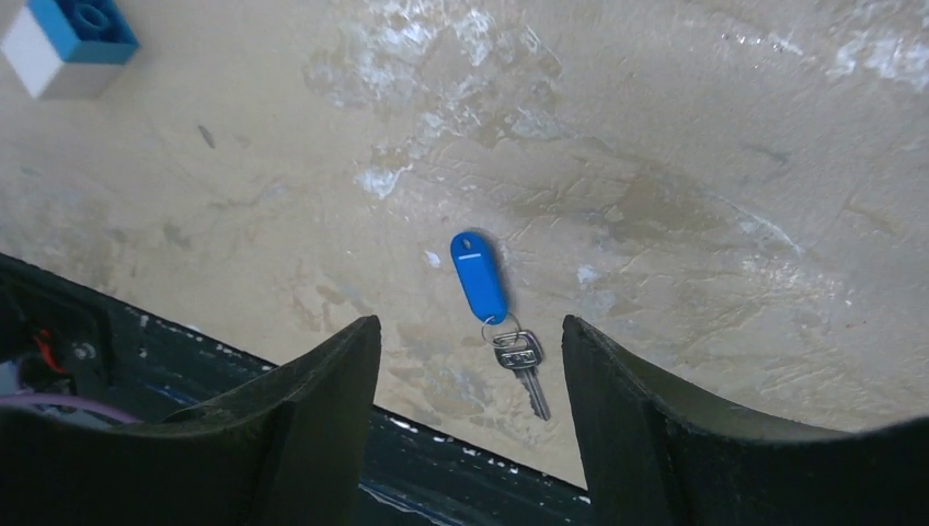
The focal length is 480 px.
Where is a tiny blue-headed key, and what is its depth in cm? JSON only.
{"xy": [472, 252], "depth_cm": 22.5}
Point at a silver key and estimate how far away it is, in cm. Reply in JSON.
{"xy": [517, 350], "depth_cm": 24.3}
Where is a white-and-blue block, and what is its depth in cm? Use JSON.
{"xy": [69, 46], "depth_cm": 23.8}
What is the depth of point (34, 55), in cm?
24.9
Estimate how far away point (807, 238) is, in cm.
18.1
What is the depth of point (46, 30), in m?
0.239
